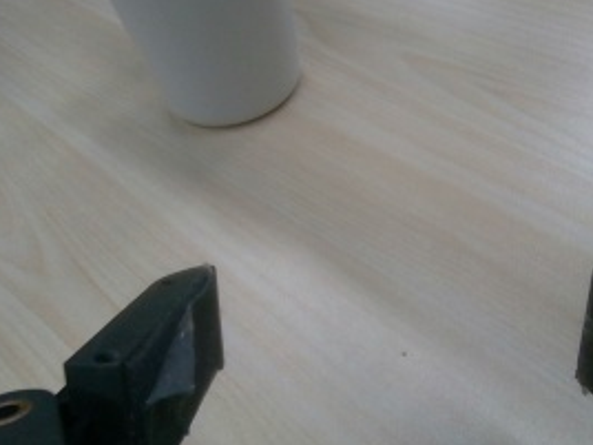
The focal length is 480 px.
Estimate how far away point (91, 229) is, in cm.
19.8
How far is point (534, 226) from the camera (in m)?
0.177
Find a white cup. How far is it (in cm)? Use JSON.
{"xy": [213, 38], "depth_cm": 19.2}
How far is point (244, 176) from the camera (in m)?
0.208
